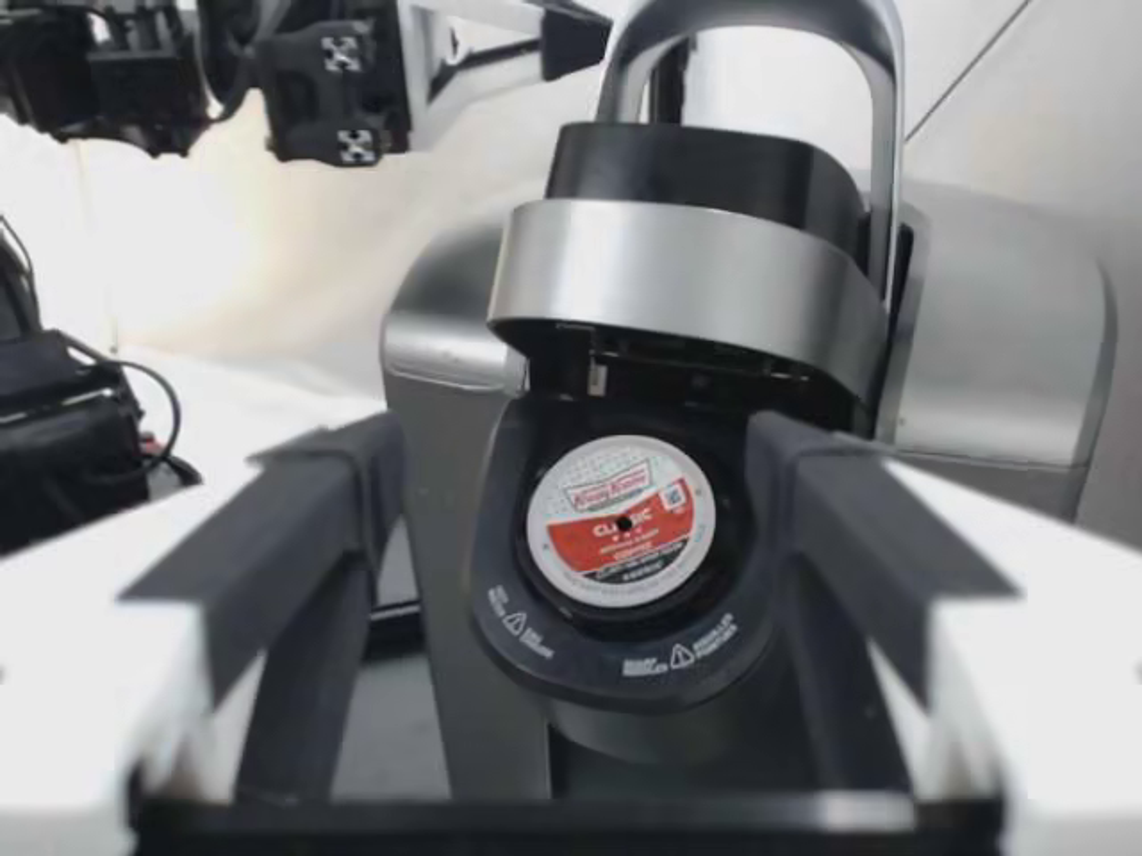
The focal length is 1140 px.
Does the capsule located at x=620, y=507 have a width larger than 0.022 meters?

Yep

